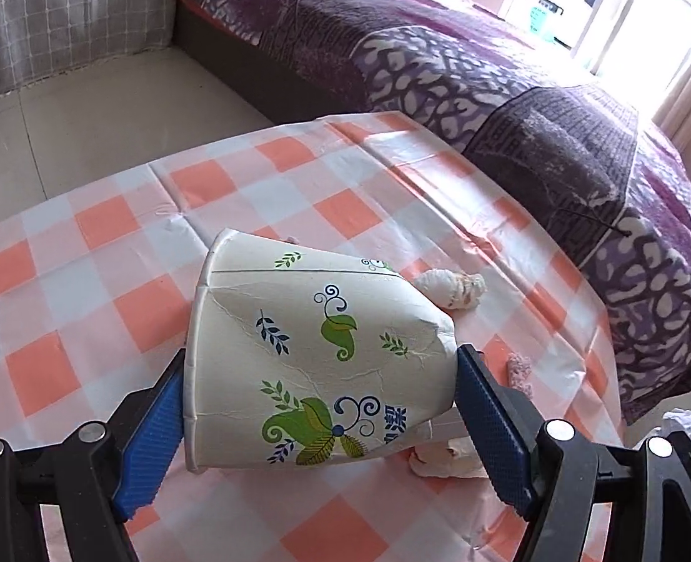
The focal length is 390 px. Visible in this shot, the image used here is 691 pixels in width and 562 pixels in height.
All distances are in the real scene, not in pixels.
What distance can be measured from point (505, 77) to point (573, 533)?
2.534 ft

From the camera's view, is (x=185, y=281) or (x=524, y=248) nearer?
(x=185, y=281)

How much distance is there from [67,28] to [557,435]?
1399 mm

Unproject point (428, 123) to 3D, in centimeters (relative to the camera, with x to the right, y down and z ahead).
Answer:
(14.5, -26.8, 61.4)

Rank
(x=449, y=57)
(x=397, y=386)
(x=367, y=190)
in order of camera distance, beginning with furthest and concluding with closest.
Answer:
(x=449, y=57)
(x=367, y=190)
(x=397, y=386)

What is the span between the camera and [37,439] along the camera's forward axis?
0.195 meters

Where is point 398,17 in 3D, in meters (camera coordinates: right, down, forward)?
(0.129, -0.594, 0.724)

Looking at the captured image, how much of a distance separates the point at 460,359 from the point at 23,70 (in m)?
1.389

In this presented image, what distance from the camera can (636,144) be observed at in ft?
2.559

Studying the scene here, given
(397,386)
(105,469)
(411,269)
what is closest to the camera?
(105,469)

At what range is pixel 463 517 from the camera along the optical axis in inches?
10.15

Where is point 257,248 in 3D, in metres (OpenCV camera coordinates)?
(-0.028, -0.010, 0.119)

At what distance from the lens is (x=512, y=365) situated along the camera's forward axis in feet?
1.143

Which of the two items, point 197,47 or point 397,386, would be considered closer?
point 397,386

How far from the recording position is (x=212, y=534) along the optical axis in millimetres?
207

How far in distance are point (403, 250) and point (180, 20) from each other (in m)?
1.219

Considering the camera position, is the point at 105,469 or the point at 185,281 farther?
the point at 185,281

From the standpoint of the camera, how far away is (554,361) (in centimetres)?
37.2

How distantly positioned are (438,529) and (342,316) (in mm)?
239

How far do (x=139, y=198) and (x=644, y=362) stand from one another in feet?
2.422

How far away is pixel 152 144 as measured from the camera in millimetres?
792

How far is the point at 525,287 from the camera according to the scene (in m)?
0.416

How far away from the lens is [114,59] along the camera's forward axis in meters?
0.982
